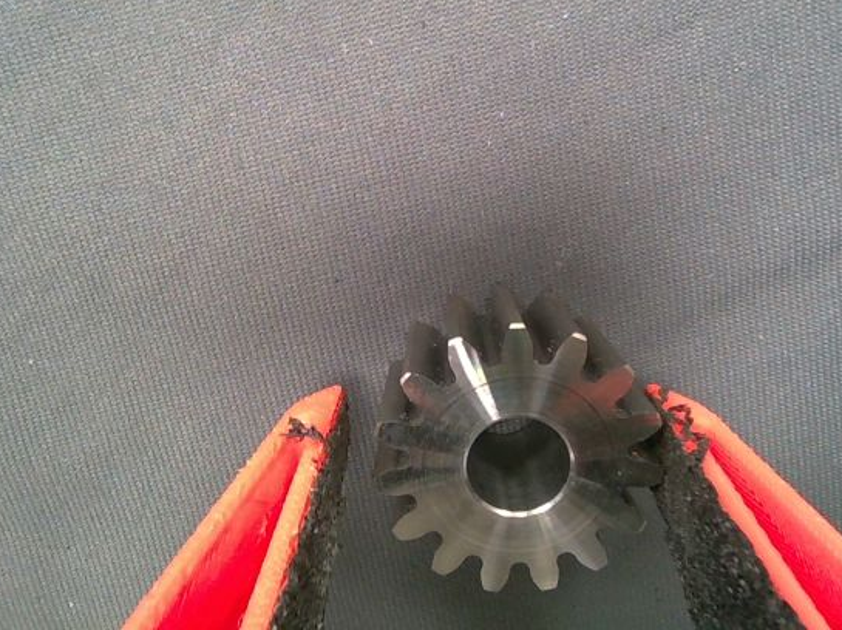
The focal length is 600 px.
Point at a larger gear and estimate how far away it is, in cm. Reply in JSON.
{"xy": [515, 479], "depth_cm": 8.8}
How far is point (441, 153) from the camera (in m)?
0.100
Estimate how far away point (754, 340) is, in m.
0.107
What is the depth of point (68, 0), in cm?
9.6
